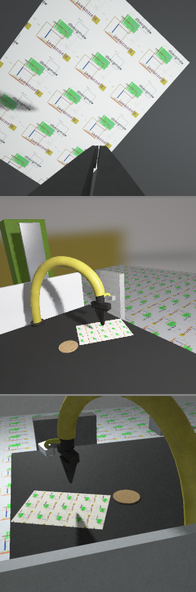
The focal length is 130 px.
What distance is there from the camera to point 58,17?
0.178m

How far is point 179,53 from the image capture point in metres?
0.181

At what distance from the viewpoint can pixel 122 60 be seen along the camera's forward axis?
0.605ft

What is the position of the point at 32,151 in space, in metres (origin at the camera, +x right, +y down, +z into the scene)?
(-0.101, 0.083, 0.207)

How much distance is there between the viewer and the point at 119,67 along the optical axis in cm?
18.6

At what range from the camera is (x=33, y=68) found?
18.9cm

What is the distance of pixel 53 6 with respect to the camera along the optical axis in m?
0.176

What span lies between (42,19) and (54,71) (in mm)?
70

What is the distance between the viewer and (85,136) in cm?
20.2

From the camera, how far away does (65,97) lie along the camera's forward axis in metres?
0.194

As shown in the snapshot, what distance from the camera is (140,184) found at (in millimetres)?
213

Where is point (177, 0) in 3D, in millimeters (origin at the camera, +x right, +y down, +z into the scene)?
(110, -136, 171)

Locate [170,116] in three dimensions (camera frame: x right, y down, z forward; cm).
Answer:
(11.5, 2.9, 19.5)
